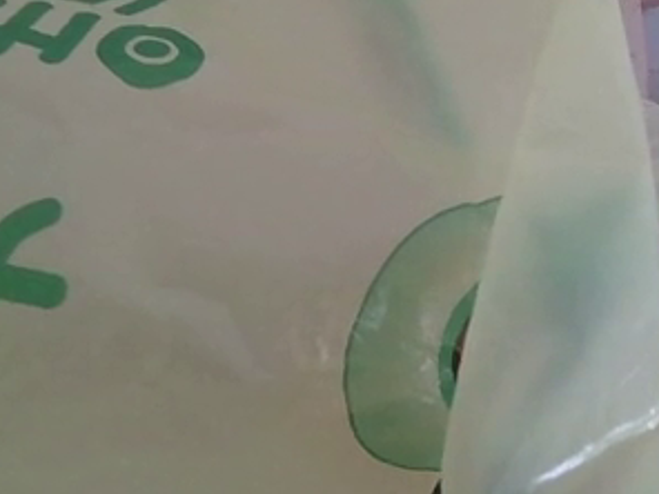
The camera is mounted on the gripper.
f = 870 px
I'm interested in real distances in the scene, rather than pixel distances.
The distance of the spot at [150, 152] from the spot at [223, 116] is about 2.3cm.
Relative to the camera, the spot at [7, 176] sits at a depth of 22.6cm.
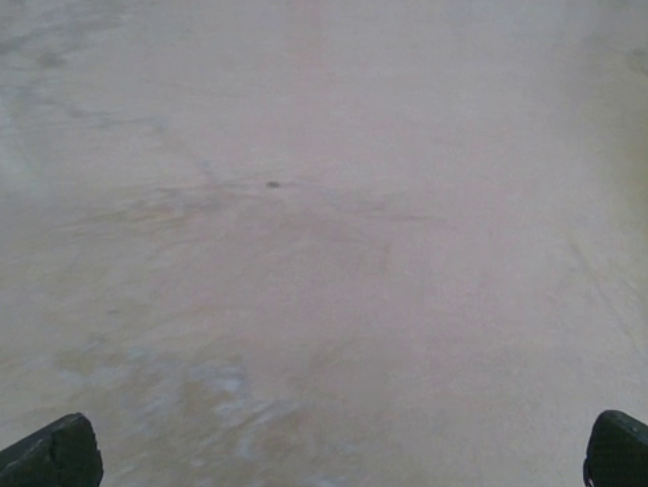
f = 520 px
The distance of the spot at [402, 289] from the spot at [322, 143] is about 9.9cm.
Relative to the camera, the spot at [368, 240] sits at a depth of 22.9cm.
